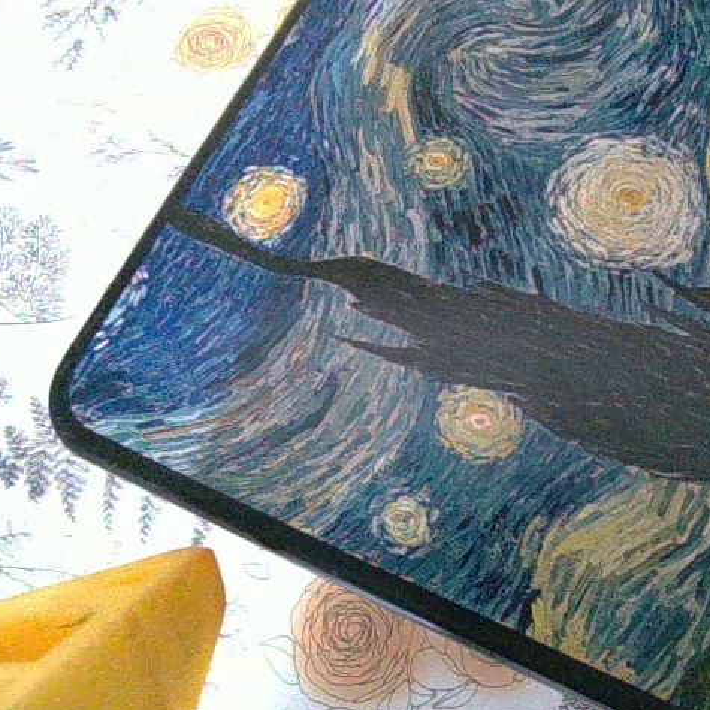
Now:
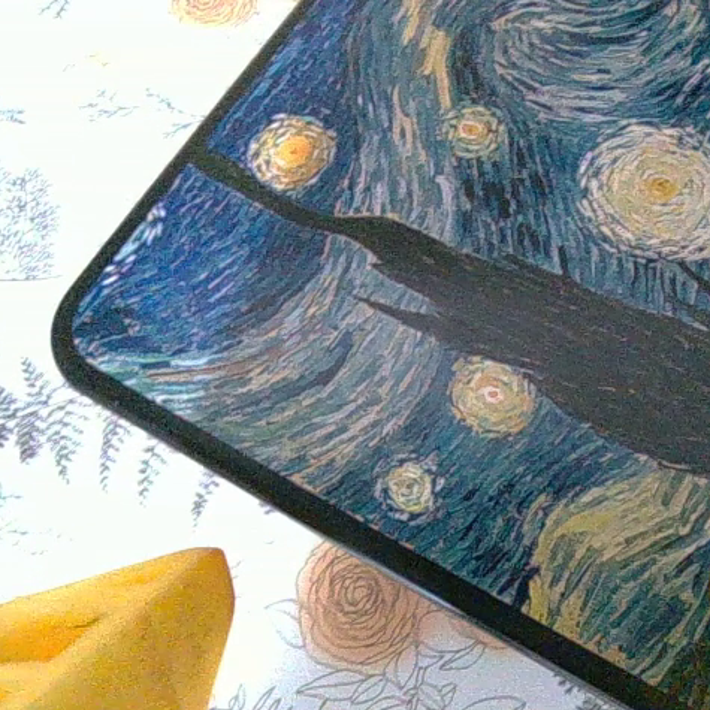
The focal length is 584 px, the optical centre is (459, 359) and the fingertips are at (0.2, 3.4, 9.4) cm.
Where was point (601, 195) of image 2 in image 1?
[570, 211]
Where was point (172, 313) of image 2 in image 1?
[162, 371]
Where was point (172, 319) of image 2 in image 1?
[163, 377]
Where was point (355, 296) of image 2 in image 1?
[337, 337]
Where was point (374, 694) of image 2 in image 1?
out of view
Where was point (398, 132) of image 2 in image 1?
[365, 171]
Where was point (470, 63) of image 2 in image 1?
[430, 96]
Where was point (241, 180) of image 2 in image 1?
[218, 234]
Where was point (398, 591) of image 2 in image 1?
[391, 626]
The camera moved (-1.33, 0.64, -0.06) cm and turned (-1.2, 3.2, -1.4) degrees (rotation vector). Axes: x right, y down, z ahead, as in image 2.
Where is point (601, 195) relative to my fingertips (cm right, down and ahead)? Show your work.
In image 1: (570, 211)
Lens distortion: small
Without the rotation = (570, 211) rotated by (1.2, -3.2, 1.4) degrees = (541, 202)
Shift in x = 541 - 601 = -60 px
Pixels from centre = 541 - 459 = 82 px
Depth = (focal length * move right - pixels from centre * move ahead) / shift = (584 * (-1.33) - 82 * (-0.06)) / (-60) = (-776.72 - (-4.92)) / (-60) = -771.8 / (-60) = 12.9 cm
Right of the camera = (x - centre x) * depth / focal length = (601 - 459) * 12.9 / 584 = 3.1 cm
Down from the camera = (y - centre y) * depth / focal length = (195 - 359) * 12.9 / 584 = -3.6 cm
Offset = (right, down, depth) - fingertips = (3.1, -3.6, 12.9) - (0.2, 3.4, 9.4) = (2.9, -7.0, 3.5) cm
Between the fingers? no
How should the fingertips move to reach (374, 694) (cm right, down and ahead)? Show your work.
In image 1: out of view, so can't triangulate
Estimated depth ~ 16.5 cm
Right of the camera = (x - centre x) * depth / focal length = (374 - 459) * 16.5 / 584 = -2.4 cm
Down from the camera = (y - centre y) * depth / focal length = (694 - 359) * 16.5 / 584 = 9.5 cm
Offset = (right, down, depth) - fingertips = (-2.4, 9.5, 16.5) - (0.2, 3.4, 9.4) = (-2.6, 6.1, 7.1) cm
Between the fingers? no
